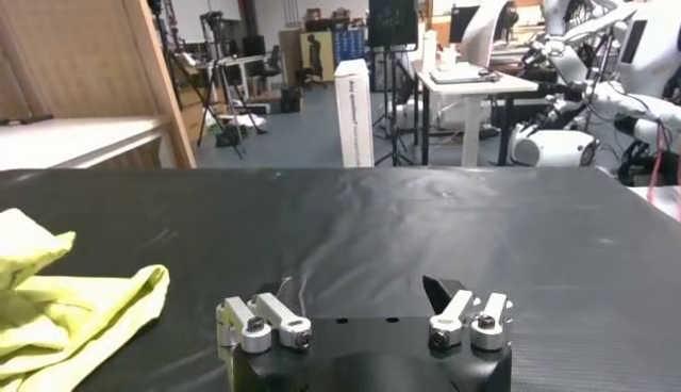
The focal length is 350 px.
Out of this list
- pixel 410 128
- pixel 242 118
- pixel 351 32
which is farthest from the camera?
pixel 351 32

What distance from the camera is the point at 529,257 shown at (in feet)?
1.167

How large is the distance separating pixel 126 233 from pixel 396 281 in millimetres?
365

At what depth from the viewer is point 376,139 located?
3.600 meters

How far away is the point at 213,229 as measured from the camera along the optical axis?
1.505 ft

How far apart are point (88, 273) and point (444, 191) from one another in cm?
45.8

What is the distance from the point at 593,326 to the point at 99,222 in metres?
0.599

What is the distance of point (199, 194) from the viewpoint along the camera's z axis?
569 millimetres

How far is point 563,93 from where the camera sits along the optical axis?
1303mm

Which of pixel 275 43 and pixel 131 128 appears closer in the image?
pixel 131 128

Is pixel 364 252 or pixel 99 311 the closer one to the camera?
pixel 99 311

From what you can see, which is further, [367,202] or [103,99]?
[103,99]

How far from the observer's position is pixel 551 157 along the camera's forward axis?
243.9 centimetres

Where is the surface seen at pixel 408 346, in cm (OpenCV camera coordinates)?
(2.7, 5.8, 14.1)

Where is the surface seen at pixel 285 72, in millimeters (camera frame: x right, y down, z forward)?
(-1004, -2293, 6240)

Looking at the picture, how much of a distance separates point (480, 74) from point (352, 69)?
1.673 ft

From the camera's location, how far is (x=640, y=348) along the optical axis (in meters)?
0.252

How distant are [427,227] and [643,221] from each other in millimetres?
246

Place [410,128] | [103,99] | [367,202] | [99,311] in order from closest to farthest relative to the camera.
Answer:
[99,311] → [367,202] → [103,99] → [410,128]

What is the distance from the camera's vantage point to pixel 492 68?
7.730ft

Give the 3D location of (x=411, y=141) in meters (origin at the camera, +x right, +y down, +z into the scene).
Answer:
(0.673, -0.588, 3.407)

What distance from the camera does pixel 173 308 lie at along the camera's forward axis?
328mm

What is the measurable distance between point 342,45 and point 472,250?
639.8 centimetres
